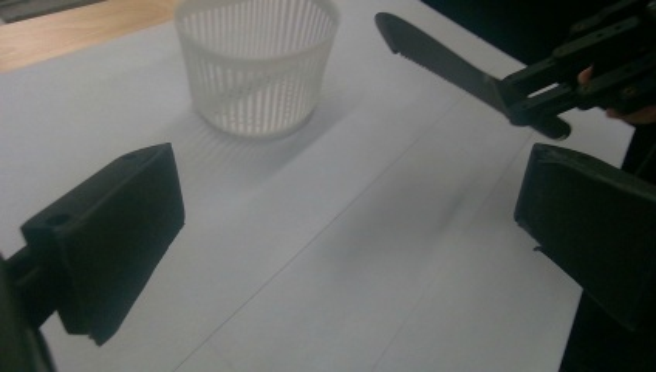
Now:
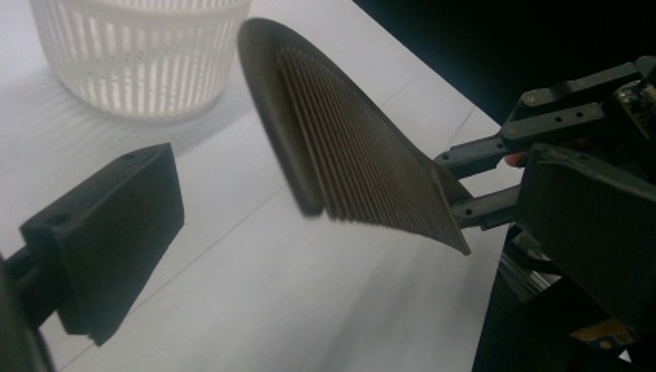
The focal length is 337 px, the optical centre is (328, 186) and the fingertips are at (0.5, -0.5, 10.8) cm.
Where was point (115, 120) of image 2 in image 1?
[239, 140]
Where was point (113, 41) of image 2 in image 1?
[231, 80]
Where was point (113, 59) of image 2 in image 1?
[232, 94]
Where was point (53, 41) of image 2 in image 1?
[196, 85]
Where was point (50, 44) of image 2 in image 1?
[195, 86]
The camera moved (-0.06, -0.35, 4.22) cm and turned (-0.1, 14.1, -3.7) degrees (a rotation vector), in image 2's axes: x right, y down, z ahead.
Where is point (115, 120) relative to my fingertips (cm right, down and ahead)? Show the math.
Match in image 1: (239, 140)
Lens distortion: small
Corrected for the turn = (239, 140) rotated by (0.1, -14.1, 3.7) degrees = (146, 126)
Shift in x = 146 - 115 = 31 px
Pixels from centre = 146 - 328 = -182 px
Depth = (focal length * move right - pixels from centre * move ahead) / shift = (337 * (-0.06) - (-182) * 4.22) / 31 = (-20.22 - (-768.04)) / 31 = 747.82 / 31 = 24.1 cm
Right of the camera ≈ -15.4 cm
Down from the camera ≈ -4.8 cm
Offset = (right, down, depth) - fingertips = (-15.4, -4.8, 24.1) - (0.5, -0.5, 10.8) = (-15.9, -4.3, 13.3) cm
Between the fingers? no
